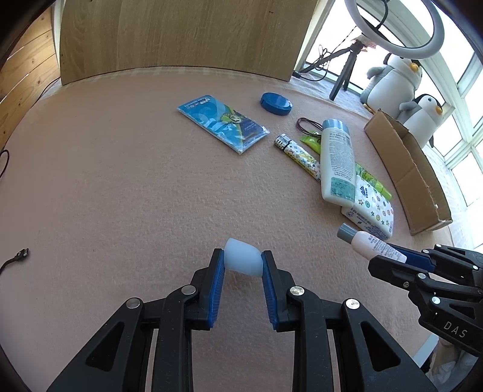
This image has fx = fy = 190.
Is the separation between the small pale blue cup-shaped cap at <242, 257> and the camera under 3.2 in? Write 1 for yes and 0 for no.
0
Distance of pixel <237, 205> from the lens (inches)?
6.5 in
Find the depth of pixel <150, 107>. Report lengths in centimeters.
20.1 cm
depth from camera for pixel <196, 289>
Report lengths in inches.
3.1 in
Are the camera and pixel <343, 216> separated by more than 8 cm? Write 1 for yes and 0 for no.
1
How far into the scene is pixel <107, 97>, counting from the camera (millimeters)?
199 mm
